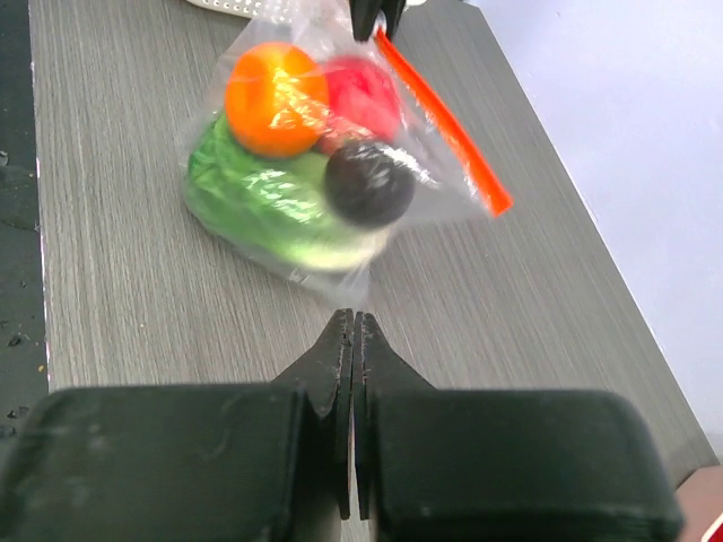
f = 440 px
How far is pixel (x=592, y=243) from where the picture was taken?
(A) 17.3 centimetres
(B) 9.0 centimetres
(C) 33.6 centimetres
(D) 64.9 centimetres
D
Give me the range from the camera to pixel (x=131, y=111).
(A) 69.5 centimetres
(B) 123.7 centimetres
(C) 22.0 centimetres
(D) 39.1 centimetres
D
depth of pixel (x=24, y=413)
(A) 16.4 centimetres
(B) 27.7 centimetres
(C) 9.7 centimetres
B
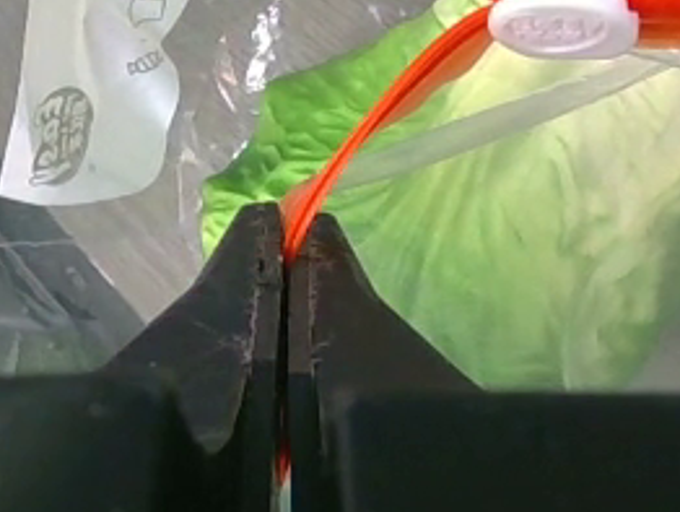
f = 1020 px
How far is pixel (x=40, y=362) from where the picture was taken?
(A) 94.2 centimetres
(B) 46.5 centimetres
B
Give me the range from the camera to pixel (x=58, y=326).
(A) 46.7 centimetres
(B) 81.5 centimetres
A
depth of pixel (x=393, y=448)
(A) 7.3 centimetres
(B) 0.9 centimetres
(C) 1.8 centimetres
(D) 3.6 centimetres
D
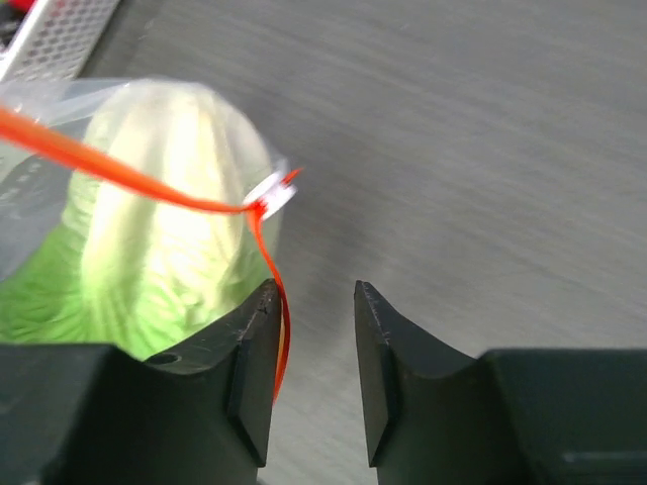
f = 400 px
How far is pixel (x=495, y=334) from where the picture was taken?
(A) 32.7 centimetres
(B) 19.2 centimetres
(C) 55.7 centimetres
A
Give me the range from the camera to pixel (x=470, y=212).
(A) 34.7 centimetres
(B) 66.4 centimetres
A
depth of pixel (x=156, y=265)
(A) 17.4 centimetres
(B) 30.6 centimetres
A
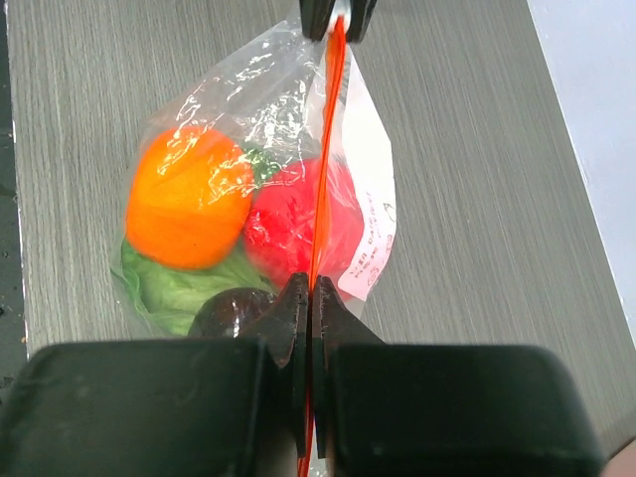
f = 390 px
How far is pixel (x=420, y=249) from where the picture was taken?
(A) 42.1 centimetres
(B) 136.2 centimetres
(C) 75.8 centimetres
A
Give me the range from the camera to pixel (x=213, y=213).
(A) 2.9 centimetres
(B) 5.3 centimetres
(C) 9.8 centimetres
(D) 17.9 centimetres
D
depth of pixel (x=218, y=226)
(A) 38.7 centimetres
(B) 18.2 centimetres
B
